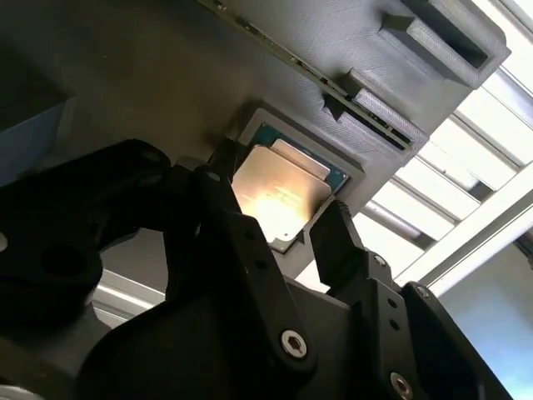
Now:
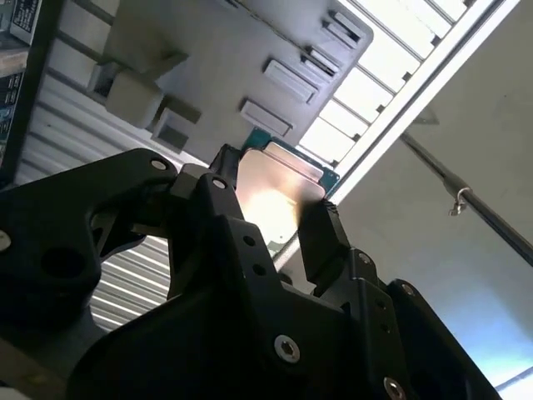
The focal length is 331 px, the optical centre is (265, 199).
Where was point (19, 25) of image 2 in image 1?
out of view
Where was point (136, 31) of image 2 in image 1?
out of view
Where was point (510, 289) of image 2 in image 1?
out of view
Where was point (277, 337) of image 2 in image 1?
on the gripper
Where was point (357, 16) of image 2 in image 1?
[471, 0]
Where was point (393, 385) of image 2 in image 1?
on the gripper
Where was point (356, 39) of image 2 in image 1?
[476, 61]
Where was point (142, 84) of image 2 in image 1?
out of view
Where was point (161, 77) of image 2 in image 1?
out of view
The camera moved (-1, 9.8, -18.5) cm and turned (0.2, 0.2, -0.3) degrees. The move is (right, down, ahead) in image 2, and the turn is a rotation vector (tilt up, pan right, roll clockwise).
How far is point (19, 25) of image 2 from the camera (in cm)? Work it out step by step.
In image 1: out of view, so can't triangulate
Estimated depth: about 29.6 cm
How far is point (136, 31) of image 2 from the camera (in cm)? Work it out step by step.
In image 1: out of view, so can't triangulate
Estimated depth: about 31.3 cm
